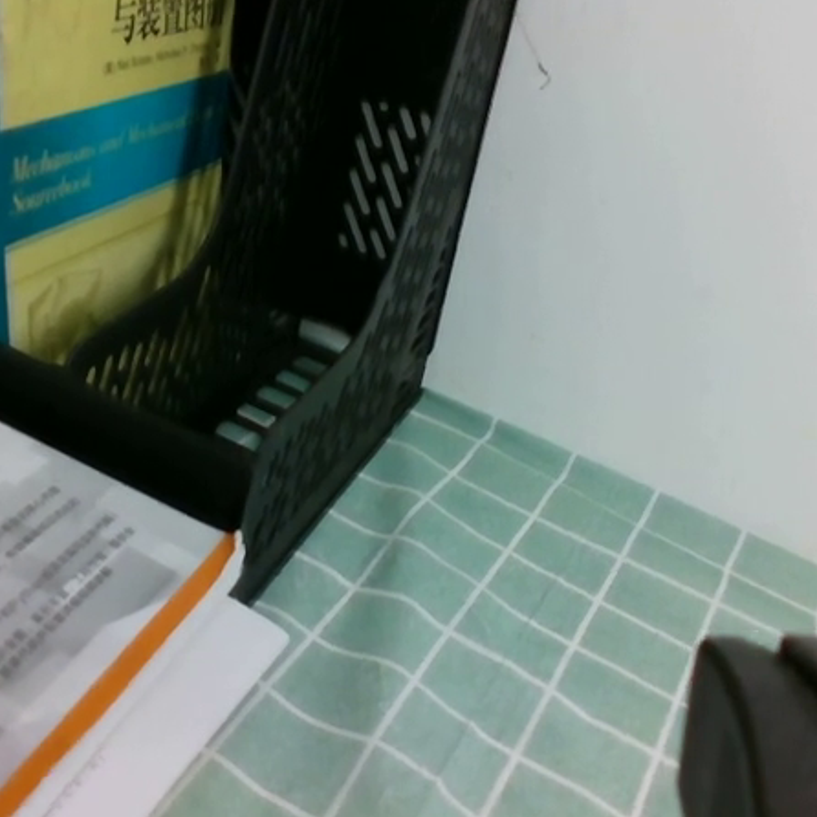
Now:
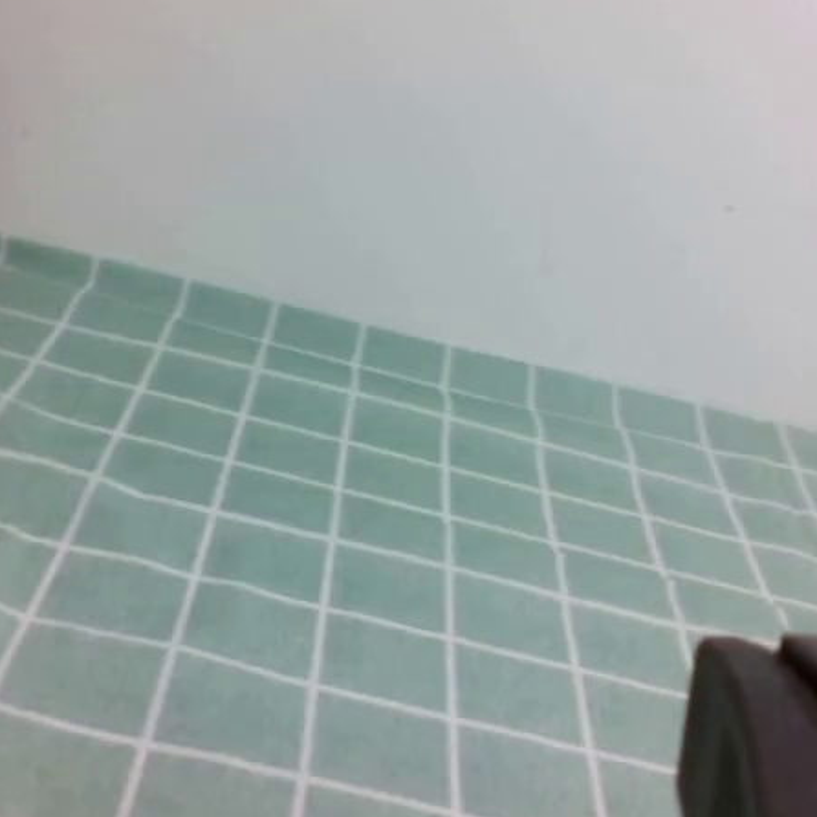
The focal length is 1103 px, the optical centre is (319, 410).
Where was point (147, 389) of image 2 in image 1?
[605, 602]
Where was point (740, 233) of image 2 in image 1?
out of view
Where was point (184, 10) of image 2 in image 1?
[714, 255]
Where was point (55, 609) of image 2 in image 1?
out of view
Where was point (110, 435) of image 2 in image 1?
[566, 646]
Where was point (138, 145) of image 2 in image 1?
[638, 363]
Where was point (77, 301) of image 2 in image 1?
[550, 494]
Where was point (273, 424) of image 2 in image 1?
hidden
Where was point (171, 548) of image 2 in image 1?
[612, 785]
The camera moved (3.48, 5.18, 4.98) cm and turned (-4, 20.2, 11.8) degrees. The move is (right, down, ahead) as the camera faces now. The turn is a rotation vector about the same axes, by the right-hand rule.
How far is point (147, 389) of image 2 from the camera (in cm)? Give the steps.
In image 1: (605, 602)
Lens distortion: small
Corrected for the turn = (605, 602) rotated by (4, -20.2, -11.8) degrees = (235, 498)
Disparity in y = 498 - 389 = 109 px
Pixels from centre = 498 - 410 = 88 px
Depth = (focal length · move down - pixels from centre · move ahead) / disparity = (1103 · 5.18 - 88 · 4.98) / 109 = (5713.54 - 438.24) / 109 = 5275.3 / 109 = 48.4 cm
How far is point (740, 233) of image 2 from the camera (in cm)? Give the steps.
In image 1: out of view, so can't triangulate
Estimated depth ≈ 54.6 cm
